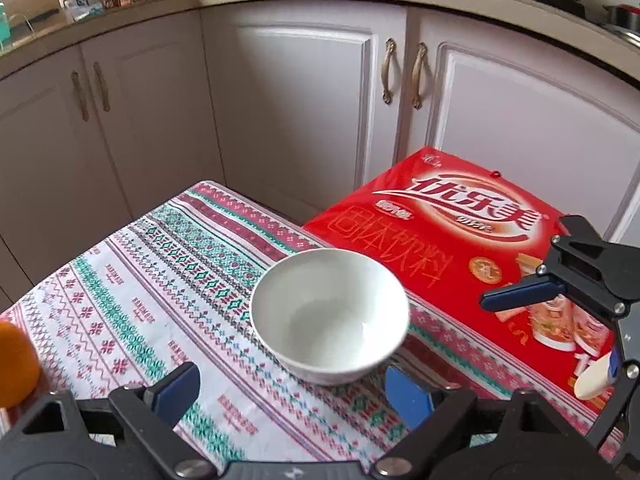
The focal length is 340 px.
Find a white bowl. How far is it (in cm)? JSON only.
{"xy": [329, 310], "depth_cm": 28.4}
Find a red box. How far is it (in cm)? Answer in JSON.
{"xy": [456, 231], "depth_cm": 37.8}
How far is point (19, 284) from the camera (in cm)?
73.1
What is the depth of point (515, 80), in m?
0.42
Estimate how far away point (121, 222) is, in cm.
93.6
